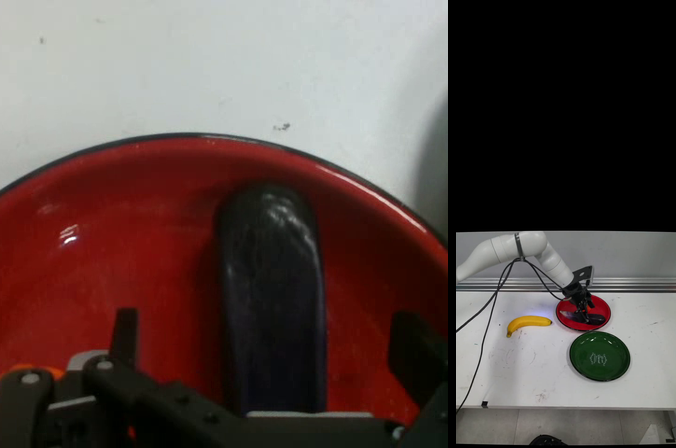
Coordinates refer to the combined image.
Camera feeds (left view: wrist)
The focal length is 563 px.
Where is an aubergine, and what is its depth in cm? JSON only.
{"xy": [271, 299], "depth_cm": 20.4}
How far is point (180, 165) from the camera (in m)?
0.24
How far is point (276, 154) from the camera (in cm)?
22.7
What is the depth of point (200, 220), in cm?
25.0
